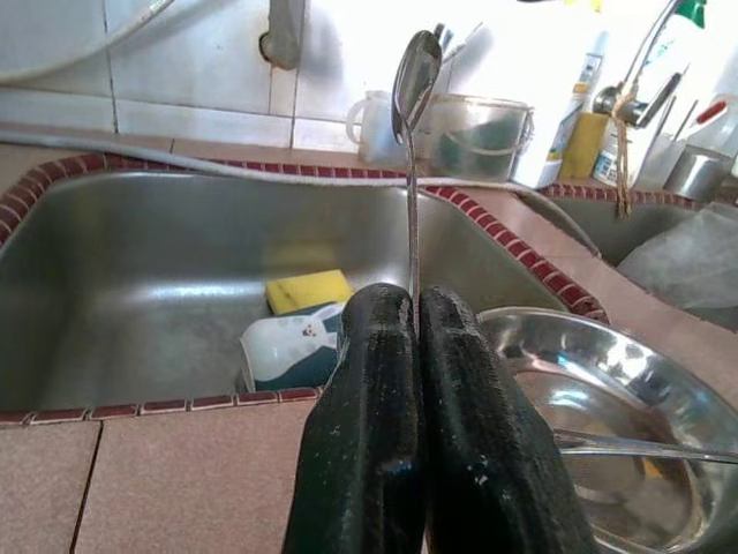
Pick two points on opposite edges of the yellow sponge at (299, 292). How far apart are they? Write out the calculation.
Actual size: about 9.2 cm
Endpoints: (268, 298), (347, 283)
Size in the image = sqrt((347 - 268)^2 + (298 - 283)^2) = 80 px
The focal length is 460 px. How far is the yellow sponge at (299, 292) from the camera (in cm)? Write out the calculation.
Depth = focal length * actual size / size in the image = 460 * 9.2 / 80 = 52.9 cm
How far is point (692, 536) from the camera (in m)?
0.191
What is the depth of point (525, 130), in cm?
56.8
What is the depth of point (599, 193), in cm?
65.9
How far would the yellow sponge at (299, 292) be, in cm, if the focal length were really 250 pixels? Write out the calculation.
Depth = focal length * actual size / size in the image = 250 * 9.2 / 80 = 28.8 cm
